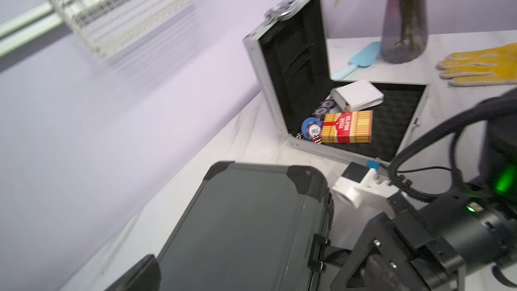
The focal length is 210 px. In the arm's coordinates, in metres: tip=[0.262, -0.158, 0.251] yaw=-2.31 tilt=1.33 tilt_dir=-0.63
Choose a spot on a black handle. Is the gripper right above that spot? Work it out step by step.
Black handle: pixel (330, 251)
Spot straight below the gripper: below the picture
Error right in the picture: about 0.015 m
Error up in the picture: about 0.065 m
Picture right, in the arm's axes = (cos(yaw), sin(yaw)) = (cos(-2.31), sin(-2.31)) = (-0.674, -0.739)
Picture up, in the arm's axes = (-sin(yaw), cos(yaw)) = (0.739, -0.674)
Move = error right * picture right + error up * picture up = 0.015 * (-0.674, -0.739) + 0.065 * (0.739, -0.674) = (0.038, -0.055) m
Goal = tip + move = (0.262, -0.158) + (0.038, -0.055) = (0.300, -0.213) m
Length of the move = sqrt(0.038^2 + (-0.055)^2) = 0.067 m
Lined up (within 0.02 m)? 0.067 >= 0.02, so no
